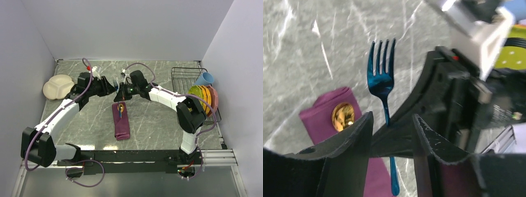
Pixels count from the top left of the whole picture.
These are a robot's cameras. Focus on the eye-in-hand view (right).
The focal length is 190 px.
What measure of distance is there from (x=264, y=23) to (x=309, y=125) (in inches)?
6.23

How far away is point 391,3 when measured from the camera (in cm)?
40.3

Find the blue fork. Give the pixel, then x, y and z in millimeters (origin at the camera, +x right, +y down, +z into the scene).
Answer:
[380, 76], at (-11, -19, 159)

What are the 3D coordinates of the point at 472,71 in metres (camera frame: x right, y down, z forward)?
(0.061, -0.022, 0.145)

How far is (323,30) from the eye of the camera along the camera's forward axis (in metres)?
0.31

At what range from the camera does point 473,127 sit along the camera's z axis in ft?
0.50

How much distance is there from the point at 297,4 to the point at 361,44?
0.393 ft

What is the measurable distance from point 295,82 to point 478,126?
0.26 metres

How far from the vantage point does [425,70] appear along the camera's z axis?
172 mm

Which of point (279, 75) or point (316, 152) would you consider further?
point (279, 75)

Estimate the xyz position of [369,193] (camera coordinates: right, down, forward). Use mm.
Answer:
(-42, 163, 326)

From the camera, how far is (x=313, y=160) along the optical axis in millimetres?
50

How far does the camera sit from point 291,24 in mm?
283

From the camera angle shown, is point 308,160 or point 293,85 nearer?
point 308,160

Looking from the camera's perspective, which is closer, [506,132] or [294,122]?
[294,122]

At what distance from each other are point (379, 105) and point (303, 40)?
0.566ft

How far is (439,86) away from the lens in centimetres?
14.9

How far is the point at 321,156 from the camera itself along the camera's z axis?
0.07 metres
